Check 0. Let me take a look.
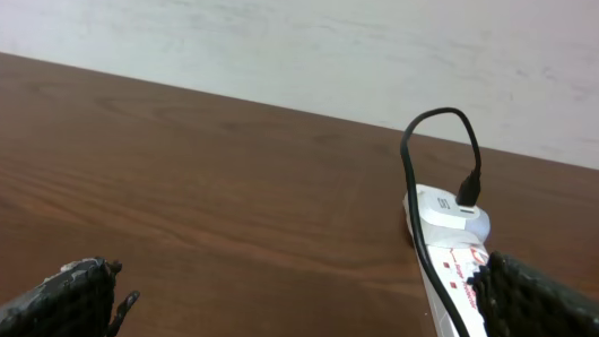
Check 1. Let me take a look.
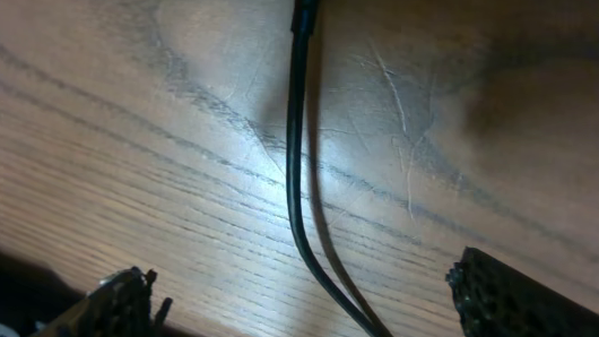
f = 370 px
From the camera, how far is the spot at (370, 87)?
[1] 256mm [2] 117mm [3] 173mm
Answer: [2]
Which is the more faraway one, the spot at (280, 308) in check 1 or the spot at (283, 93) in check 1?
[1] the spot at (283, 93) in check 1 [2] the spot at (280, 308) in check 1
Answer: [2]
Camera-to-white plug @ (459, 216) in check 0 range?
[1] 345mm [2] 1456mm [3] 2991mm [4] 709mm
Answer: [1]
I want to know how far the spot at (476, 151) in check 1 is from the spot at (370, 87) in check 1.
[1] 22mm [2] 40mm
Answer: [2]
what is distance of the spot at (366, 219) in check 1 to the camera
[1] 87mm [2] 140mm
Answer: [2]
